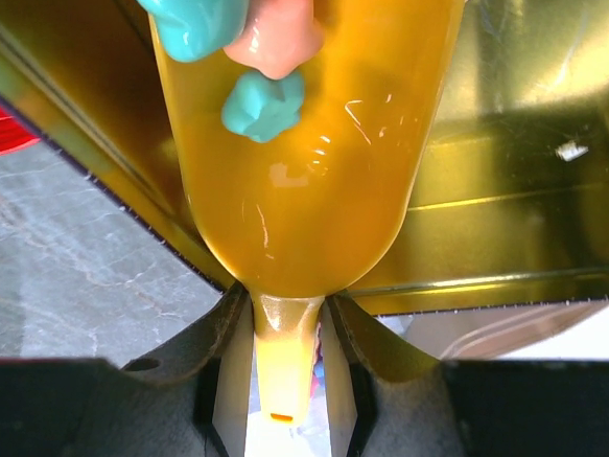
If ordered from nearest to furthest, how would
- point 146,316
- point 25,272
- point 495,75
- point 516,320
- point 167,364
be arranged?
point 167,364, point 495,75, point 25,272, point 146,316, point 516,320

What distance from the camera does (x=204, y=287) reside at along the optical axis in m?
0.25

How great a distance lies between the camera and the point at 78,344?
0.26 meters

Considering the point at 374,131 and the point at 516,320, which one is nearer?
the point at 374,131

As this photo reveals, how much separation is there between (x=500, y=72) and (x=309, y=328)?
0.12 metres

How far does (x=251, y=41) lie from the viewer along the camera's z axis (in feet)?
0.28

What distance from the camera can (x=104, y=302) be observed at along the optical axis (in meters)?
0.23

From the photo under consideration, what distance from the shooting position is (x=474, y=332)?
36.0cm

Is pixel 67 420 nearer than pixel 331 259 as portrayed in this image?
Yes

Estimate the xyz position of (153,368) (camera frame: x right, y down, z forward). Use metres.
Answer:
(-0.025, 0.023, 0.067)

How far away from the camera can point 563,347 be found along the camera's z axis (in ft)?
2.18

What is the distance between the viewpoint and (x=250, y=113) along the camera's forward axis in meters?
0.10

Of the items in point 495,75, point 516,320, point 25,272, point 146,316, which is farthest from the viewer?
point 516,320

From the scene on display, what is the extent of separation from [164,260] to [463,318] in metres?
0.27

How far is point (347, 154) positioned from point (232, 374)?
66 mm

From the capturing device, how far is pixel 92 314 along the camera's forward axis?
0.23 meters

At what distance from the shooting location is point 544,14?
0.13 meters

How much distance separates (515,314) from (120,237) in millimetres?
333

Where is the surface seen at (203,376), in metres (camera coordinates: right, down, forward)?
(-0.015, 0.022, 0.061)

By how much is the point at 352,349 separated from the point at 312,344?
0.05 meters

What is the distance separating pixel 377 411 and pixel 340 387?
34mm

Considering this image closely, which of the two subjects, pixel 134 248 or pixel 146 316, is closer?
pixel 134 248

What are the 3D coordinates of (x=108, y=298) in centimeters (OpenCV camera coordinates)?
(-10.8, 3.9, 22.1)
